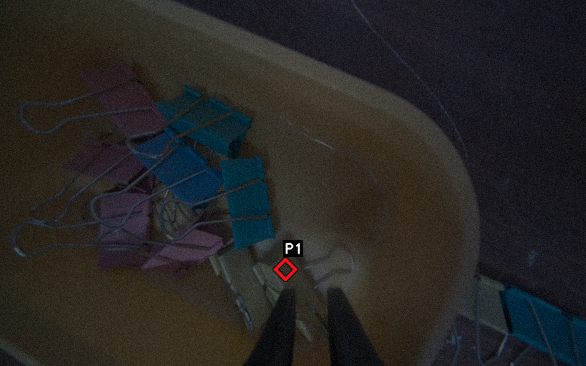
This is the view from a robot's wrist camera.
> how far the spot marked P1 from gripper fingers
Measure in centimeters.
~4.1 cm
